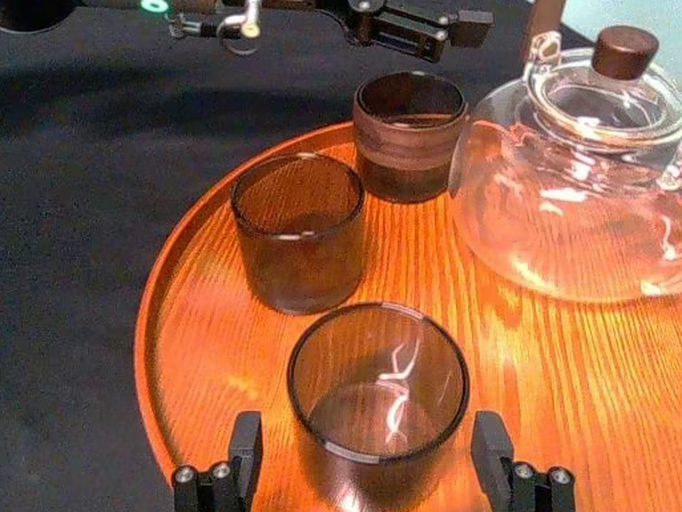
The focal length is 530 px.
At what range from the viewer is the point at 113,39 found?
540 mm

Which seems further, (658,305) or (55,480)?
(658,305)

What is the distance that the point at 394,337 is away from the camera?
0.729ft

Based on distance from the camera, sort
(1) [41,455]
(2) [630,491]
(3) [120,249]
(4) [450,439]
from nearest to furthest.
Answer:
(4) [450,439] → (2) [630,491] → (1) [41,455] → (3) [120,249]

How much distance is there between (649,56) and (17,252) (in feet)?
1.19

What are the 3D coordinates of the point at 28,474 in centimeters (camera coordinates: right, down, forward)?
(-13.7, 9.6, 22.7)

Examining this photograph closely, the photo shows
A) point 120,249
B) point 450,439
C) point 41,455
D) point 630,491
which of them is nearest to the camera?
point 450,439

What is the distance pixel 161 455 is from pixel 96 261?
0.15m

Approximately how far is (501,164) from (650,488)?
0.532 ft

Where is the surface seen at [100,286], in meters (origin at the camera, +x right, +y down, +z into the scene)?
(-0.139, 0.018, 0.304)

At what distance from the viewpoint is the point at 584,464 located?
0.22 meters

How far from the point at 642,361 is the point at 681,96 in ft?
0.42

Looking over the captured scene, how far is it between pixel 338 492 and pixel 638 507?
125mm

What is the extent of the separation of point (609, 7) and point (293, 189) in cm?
40.4

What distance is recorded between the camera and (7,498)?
0.22 m

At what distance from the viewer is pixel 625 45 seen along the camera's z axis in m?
0.23

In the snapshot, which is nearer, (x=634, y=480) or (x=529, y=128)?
(x=634, y=480)

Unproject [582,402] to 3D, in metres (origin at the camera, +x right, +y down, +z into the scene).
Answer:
(0.114, 0.069, 0.242)

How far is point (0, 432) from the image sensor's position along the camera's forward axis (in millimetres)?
241

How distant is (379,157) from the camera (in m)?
0.33

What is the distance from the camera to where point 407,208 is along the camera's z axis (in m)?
0.34

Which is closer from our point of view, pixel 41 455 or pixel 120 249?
pixel 41 455

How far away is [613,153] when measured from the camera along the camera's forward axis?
23.8cm
